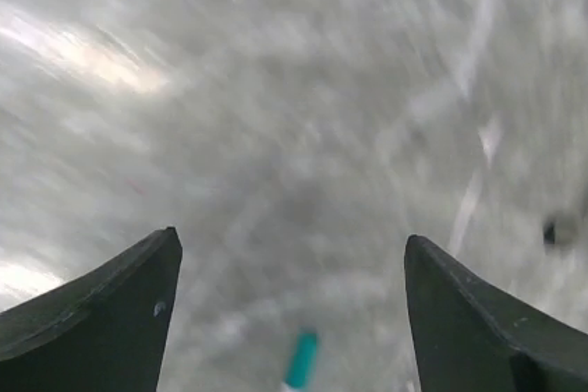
Q1. How far laterally do the gripper fingers have to travel to be aligned with the blue cap?
A1. Right: 0.2 cm

Q2. If the gripper moves 1.8 cm in the direction it points, is it still short of the blue cap, or not?
A2. Yes

